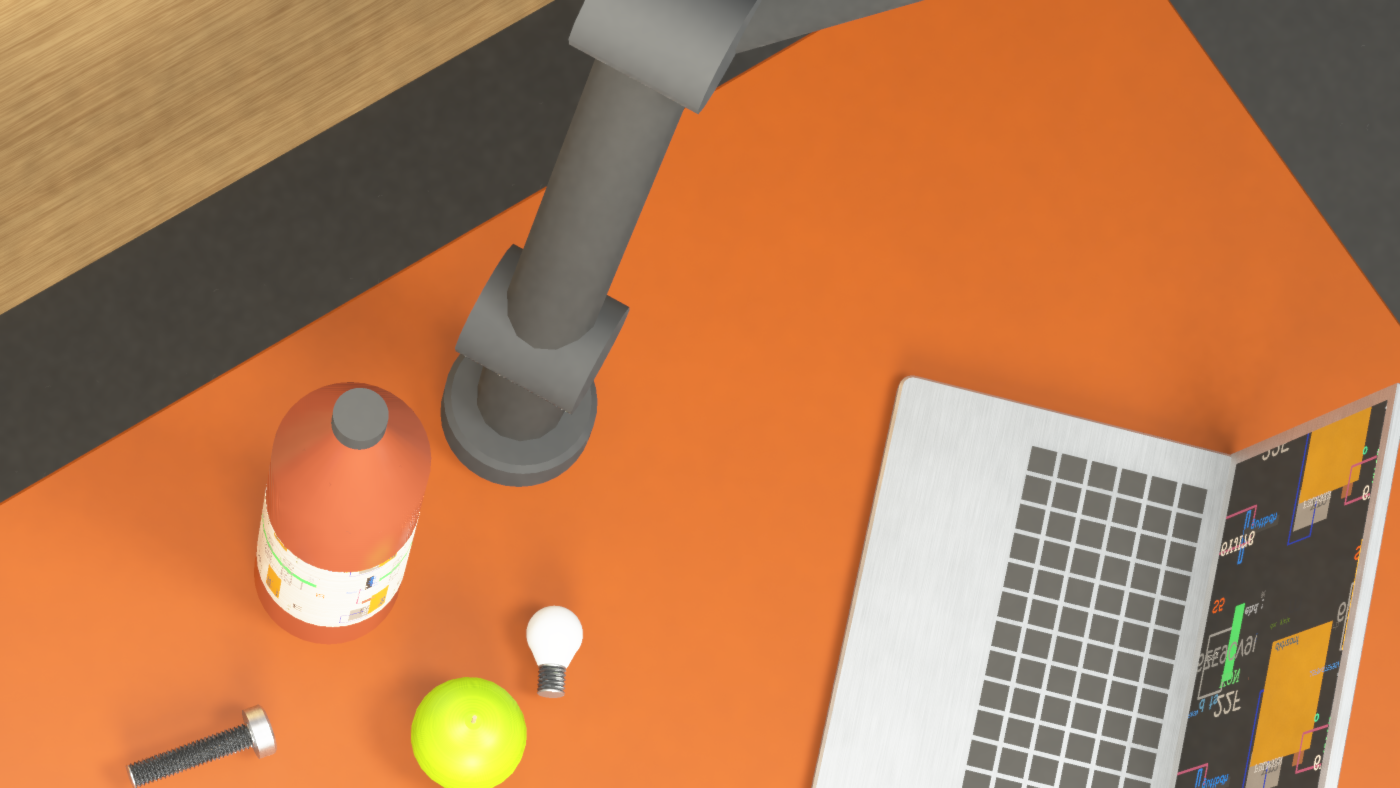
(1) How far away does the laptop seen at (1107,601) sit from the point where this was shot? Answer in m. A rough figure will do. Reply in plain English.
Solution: The camera sees the laptop seen at (1107,601) at a depth of 3.0 metres.
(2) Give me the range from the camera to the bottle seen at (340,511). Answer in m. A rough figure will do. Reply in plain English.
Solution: Relative to the camera, the bottle seen at (340,511) sits at a depth of 2.7 metres.
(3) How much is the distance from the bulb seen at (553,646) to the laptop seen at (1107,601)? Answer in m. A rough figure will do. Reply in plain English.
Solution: A string stretched from the bulb seen at (553,646) to the laptop seen at (1107,601) would measure 0.3 metres.
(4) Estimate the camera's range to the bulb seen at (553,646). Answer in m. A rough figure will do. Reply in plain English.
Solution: From the viewpoint of this photo, the bulb seen at (553,646) is 2.9 metres away.
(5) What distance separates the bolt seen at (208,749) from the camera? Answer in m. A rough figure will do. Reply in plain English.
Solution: The distance between the lens and the bolt seen at (208,749) is 2.9 metres.
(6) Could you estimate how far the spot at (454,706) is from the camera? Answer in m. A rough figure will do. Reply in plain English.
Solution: The image puts the spot at (454,706) at a depth of 2.9 metres.
